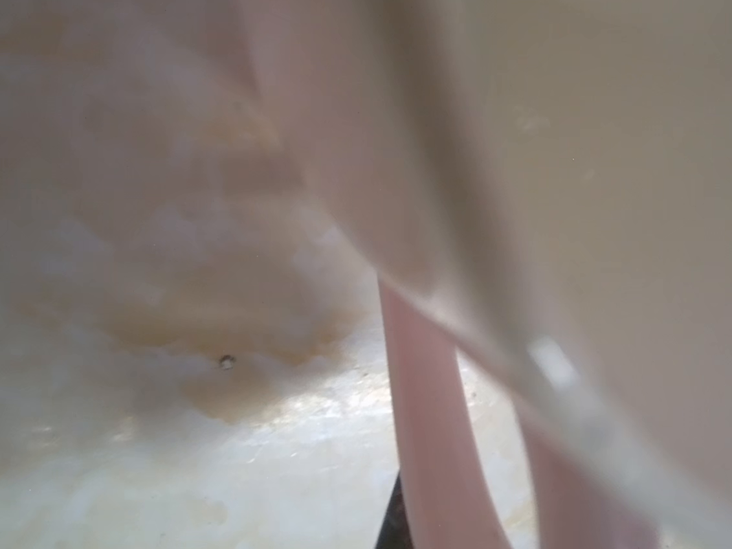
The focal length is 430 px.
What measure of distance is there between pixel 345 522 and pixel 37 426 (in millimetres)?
81

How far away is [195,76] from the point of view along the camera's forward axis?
0.096 m

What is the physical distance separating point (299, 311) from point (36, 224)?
5.6cm

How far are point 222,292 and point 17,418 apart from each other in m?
0.047

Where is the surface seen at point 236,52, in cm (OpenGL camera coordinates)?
(-2.8, 4.6, -9.7)

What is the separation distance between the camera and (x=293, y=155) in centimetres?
10.7

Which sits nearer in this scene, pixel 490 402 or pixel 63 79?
pixel 63 79

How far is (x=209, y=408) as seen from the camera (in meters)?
0.116

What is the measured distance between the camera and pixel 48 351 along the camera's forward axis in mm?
103

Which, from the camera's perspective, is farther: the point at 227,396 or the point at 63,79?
the point at 227,396

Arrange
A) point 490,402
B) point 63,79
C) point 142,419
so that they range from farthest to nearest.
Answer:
point 490,402
point 142,419
point 63,79

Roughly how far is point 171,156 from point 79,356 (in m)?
0.046

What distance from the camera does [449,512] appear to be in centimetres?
8.0

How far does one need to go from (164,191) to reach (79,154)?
16mm

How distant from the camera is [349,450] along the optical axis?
0.132 m

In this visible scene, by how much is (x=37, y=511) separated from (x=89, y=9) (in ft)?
0.334

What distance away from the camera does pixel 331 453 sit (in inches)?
5.12

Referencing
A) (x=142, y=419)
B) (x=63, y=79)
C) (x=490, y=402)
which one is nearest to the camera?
(x=63, y=79)

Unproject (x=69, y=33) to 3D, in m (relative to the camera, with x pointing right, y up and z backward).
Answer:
(-0.057, 0.044, -0.089)

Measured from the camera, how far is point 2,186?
9.3 cm

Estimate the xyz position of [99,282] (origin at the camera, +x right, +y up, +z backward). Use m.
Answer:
(-0.056, -0.001, -0.102)

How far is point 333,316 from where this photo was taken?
0.119 metres
